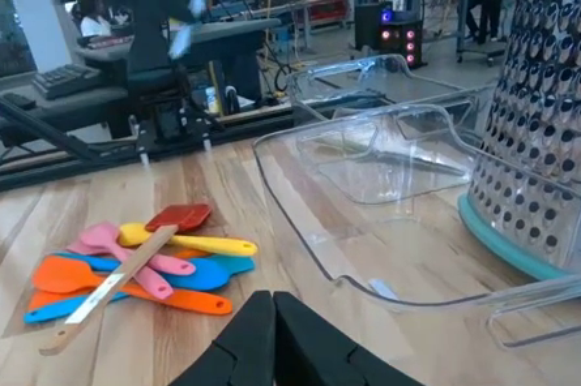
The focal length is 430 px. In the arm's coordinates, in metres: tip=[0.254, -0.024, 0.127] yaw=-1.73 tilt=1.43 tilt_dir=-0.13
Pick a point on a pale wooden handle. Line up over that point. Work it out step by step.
Pale wooden handle: at (109, 290)
Where the gripper would land: below the picture
Error right in the picture: about -0.128 m
Error up in the picture: about 0.180 m
Picture right, in the arm's axes = (cos(yaw), sin(yaw)) = (cos(-1.73), sin(-1.73)) = (-0.159, -0.987)
Picture up, in the arm's axes = (-sin(yaw), cos(yaw)) = (0.987, -0.159)
Move = error right * picture right + error up * picture up = -0.128 * (-0.159, -0.987) + 0.180 * (0.987, -0.159) = (0.198, 0.098) m
Target = tip + move = (0.254, -0.024) + (0.198, 0.098) = (0.452, 0.074) m
Distance to move = sqrt(0.198^2 + 0.098^2) = 0.221 m
Lined up to begin with (within 0.02 m)? 0.221 >= 0.02, so no
